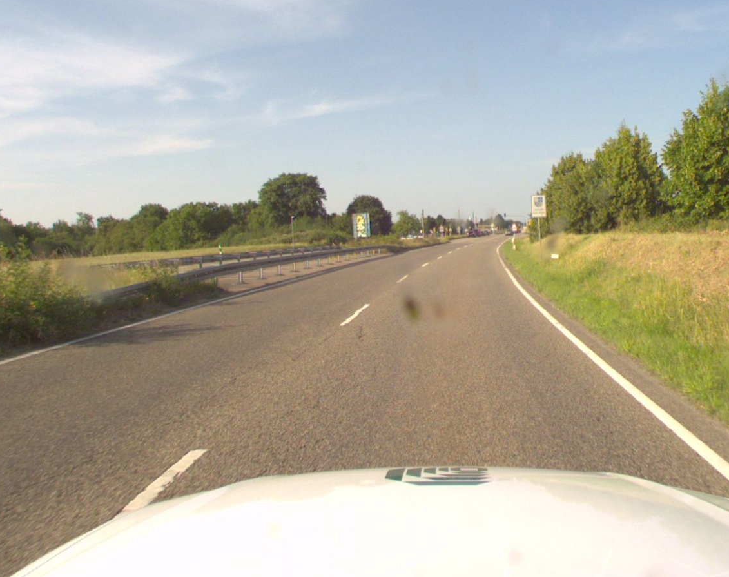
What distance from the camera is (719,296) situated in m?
8.18

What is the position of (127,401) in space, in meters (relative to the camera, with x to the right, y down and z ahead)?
(-2.13, 1.00, 6.13)

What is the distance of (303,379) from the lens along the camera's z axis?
678 centimetres

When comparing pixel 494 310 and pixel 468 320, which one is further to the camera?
pixel 494 310

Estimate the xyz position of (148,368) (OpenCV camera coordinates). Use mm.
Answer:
(-2429, 873, 7629)

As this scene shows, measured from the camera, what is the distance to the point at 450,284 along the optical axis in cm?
1803

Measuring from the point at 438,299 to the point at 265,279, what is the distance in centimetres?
941

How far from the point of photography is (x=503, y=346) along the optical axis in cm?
829

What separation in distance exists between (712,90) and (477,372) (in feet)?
52.6

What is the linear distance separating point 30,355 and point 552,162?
5888cm

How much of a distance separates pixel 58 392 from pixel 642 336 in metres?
6.67

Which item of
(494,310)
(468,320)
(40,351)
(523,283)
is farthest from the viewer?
(523,283)

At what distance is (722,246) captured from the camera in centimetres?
1028

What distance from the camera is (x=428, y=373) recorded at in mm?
6809

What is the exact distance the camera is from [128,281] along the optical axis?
13.7 meters

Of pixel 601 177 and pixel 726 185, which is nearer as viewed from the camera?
pixel 726 185

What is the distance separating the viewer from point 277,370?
722cm

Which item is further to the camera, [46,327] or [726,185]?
[726,185]

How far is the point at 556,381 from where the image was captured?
633 centimetres

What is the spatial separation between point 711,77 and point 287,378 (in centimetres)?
1747

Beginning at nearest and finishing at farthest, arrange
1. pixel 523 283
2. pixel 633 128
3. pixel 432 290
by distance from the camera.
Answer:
pixel 432 290 < pixel 523 283 < pixel 633 128

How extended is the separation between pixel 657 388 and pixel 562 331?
3402 millimetres

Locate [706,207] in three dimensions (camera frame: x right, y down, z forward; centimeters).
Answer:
(973, -224, 1661)
